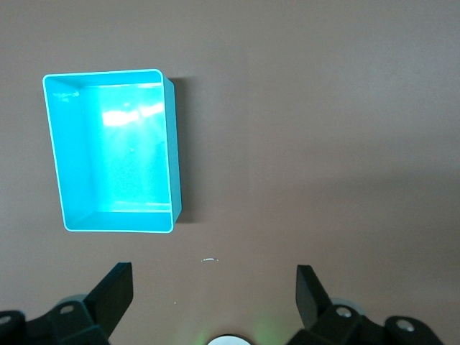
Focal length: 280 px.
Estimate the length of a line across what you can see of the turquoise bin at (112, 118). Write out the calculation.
Real size ~ 24.9 cm
Edge pixels: (54, 156), (177, 149)
Size in the image = sqrt((177 - 54)**2 + (156 - 149)**2) = 123 px
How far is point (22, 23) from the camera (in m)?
0.613
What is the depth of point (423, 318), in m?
0.665
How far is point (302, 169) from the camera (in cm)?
62.1
